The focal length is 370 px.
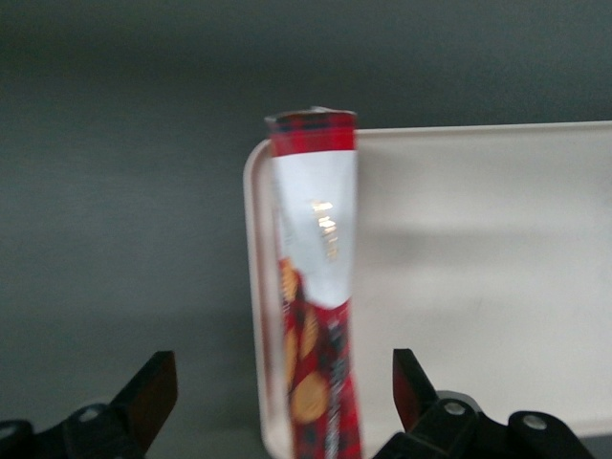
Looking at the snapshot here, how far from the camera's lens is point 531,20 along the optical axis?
293 millimetres

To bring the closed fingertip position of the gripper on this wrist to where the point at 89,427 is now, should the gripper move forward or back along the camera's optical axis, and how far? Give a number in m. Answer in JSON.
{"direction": "back", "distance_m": 0.066}

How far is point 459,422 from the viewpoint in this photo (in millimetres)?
97

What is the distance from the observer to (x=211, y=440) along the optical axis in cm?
29.9

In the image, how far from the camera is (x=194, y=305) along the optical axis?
11.32 inches

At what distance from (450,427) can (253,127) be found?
0.24 meters

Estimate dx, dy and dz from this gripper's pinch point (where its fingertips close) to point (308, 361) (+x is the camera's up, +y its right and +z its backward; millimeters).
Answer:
(-13, 12, -28)

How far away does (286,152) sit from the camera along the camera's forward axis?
17.5cm

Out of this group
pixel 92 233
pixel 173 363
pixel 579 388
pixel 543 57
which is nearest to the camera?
pixel 173 363

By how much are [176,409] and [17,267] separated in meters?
0.16

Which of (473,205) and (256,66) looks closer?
(256,66)

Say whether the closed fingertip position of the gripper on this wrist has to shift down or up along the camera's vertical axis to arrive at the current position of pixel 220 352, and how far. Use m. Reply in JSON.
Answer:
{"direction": "down", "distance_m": 0.041}

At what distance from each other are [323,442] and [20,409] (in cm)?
24.5

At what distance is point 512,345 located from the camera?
318 millimetres

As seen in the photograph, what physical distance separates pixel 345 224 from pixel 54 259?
0.23 metres

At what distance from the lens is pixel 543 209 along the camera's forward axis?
308mm

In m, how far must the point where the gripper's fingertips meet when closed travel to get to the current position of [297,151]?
0.09

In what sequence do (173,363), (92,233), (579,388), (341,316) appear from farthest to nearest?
(579,388), (92,233), (341,316), (173,363)

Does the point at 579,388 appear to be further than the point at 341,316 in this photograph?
Yes

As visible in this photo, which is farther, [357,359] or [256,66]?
[357,359]

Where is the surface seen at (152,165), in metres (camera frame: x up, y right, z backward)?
(0.051, -0.116, -0.275)

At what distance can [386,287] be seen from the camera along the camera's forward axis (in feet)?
0.99

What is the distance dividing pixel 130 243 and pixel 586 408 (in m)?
0.41

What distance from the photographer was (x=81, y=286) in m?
0.28

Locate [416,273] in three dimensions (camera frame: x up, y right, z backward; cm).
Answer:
(-3.1, 8.8, -30.3)

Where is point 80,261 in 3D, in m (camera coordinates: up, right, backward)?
(-0.020, -0.171, -0.277)

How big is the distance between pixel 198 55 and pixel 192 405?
27.0 cm
